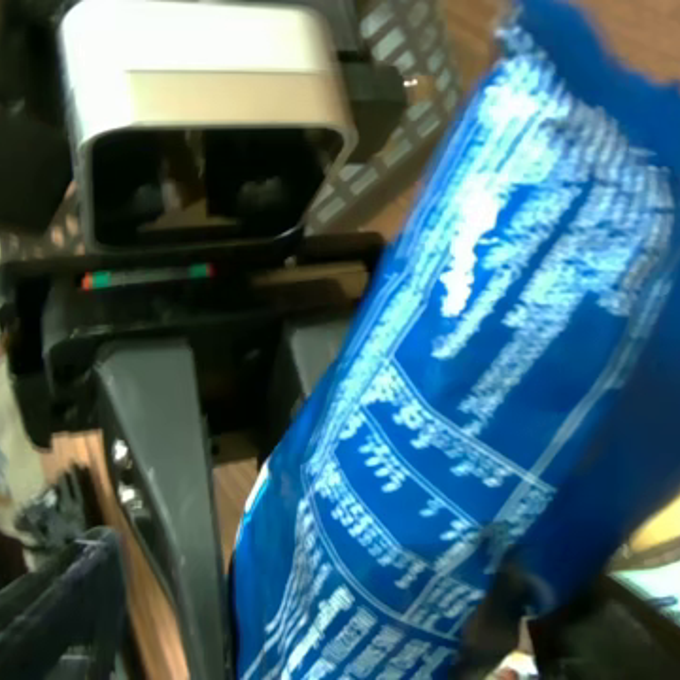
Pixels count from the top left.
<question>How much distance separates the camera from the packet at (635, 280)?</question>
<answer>Around 5.6 cm</answer>
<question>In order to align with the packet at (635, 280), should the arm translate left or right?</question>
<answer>Right</answer>
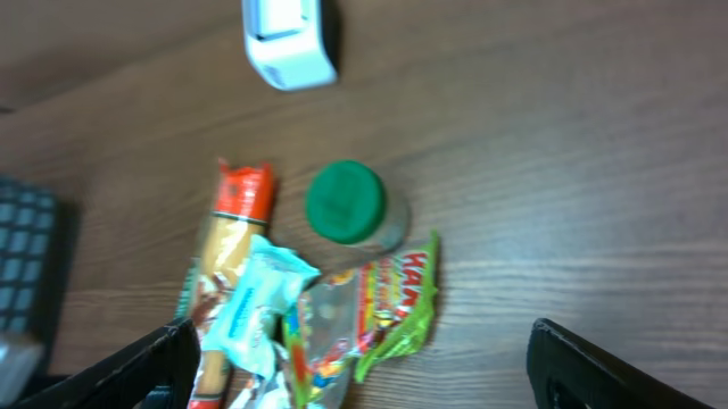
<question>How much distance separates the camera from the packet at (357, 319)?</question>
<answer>Around 28.2 cm</answer>
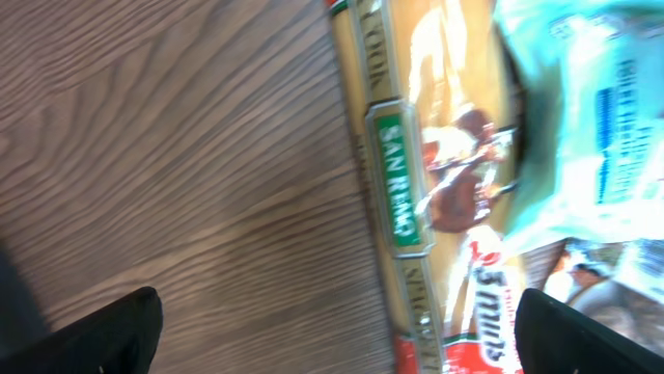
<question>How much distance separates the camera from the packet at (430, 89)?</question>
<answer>Around 15.7 cm</answer>
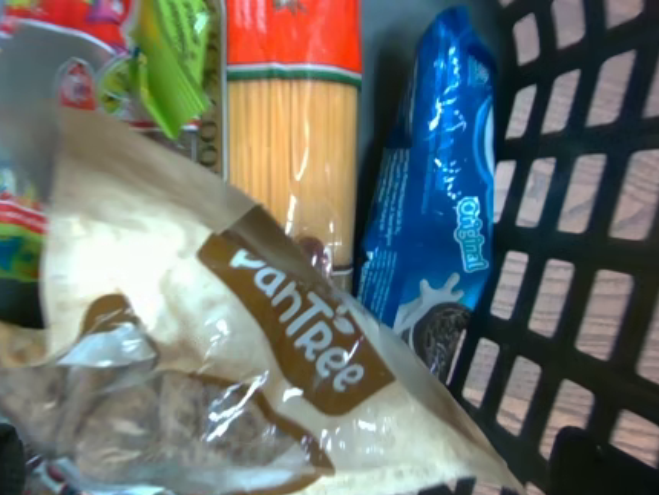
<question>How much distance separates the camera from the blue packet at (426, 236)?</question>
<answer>Around 20.2 cm</answer>
